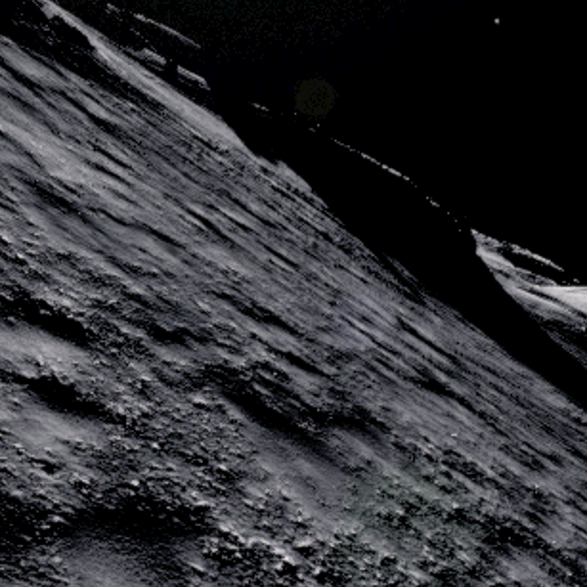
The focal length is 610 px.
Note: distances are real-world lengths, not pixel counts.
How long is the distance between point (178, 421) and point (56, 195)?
428 centimetres

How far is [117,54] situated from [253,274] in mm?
25093

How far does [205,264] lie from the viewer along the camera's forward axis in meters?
9.72

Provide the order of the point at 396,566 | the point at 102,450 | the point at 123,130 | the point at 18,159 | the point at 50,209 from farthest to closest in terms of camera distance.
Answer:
the point at 123,130 → the point at 18,159 → the point at 50,209 → the point at 396,566 → the point at 102,450

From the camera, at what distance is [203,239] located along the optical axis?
1085 cm

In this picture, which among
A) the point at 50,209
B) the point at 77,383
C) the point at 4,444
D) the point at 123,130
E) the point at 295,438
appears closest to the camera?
the point at 4,444

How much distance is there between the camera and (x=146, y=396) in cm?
563

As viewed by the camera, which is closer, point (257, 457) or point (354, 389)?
point (257, 457)

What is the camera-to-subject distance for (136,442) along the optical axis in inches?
198

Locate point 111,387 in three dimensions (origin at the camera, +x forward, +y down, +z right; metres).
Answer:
(5.44, 0.73, -1.50)

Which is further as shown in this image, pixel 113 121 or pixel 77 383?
pixel 113 121

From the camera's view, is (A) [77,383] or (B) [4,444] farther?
(A) [77,383]

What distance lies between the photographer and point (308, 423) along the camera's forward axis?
7.15m

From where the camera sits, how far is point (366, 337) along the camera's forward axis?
11.9 metres

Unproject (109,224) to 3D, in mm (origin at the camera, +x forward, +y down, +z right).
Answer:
(8680, -1019, -2533)

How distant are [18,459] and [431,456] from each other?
581 cm

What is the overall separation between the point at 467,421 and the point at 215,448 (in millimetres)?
6764

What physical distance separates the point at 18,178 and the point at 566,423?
15.3 meters

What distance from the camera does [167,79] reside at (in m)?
36.1

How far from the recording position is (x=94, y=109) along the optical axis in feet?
47.2

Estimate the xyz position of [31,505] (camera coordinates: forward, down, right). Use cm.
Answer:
(394, 119, -151)

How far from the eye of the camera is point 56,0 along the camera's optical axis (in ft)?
124

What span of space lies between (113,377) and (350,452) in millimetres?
2911
